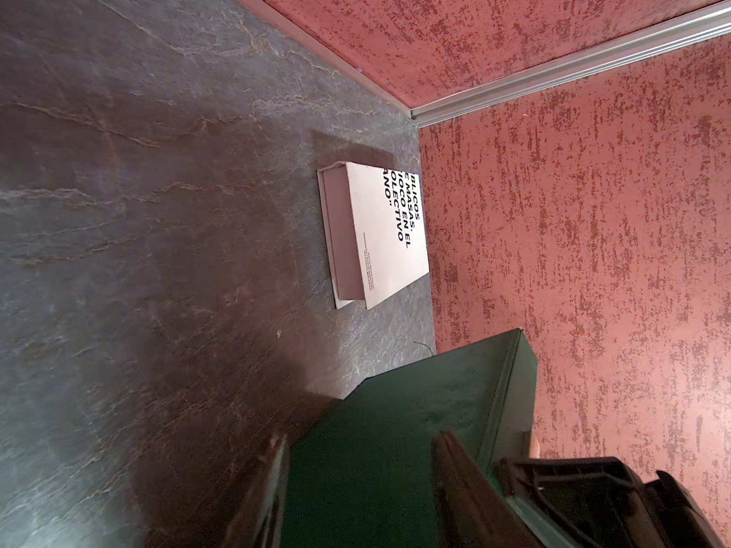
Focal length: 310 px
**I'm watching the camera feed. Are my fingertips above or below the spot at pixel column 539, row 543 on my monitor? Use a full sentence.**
In the shot, the fingertips are above the spot at pixel column 539, row 543.

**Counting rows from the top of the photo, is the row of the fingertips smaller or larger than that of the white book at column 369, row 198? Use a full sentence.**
The row number is larger for the fingertips.

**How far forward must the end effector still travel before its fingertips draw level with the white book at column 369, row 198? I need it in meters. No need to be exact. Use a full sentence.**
Measured along the approach axis, the fingertips are short of the white book at column 369, row 198 by 0.31 meters.

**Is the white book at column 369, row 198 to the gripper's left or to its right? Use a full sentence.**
To bring the tool in line with the white book at column 369, row 198, nudge it right.

